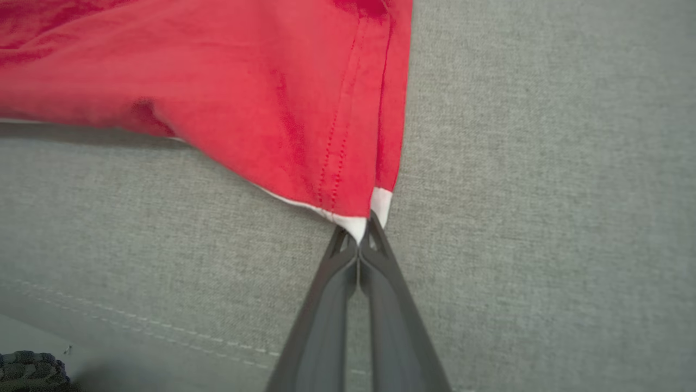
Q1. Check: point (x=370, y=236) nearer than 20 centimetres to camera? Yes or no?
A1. yes

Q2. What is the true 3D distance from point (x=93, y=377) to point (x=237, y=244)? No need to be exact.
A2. 8 centimetres

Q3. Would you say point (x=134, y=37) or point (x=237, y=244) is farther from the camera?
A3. point (x=134, y=37)

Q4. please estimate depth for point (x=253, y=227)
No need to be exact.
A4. 11 centimetres

